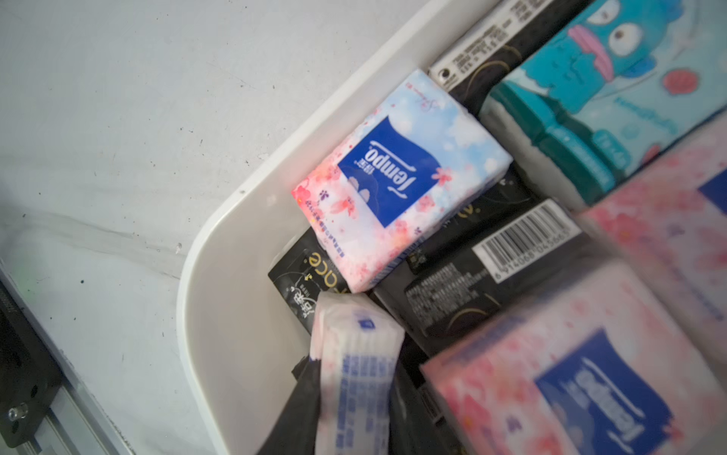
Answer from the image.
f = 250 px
**Question:** When you look at this picture and think about how far things are from the camera, which would you say is nearer, the pink-and-white pack @ (353, 335) or the point at (210, 385)?
**Answer:** the pink-and-white pack @ (353, 335)

**Question:** When you look at this picture and think about how far things are from the camera, which would you say is nearer, the point at (380, 353) or the point at (333, 62)?
**Answer:** the point at (380, 353)

**Question:** When you look at this picture and think about how far things are from the camera, which would you say is nearer, the point at (531, 395) or the point at (60, 425)?
**Answer:** the point at (531, 395)

**Question:** What is the depth value of the point at (627, 90)? A rough figure will do.
**Answer:** 83mm

**Question:** In this photo, does the point at (573, 87) lie less than 200mm from the point the shot was taken from? Write 1 for yes and 0 for no.
**Answer:** 1

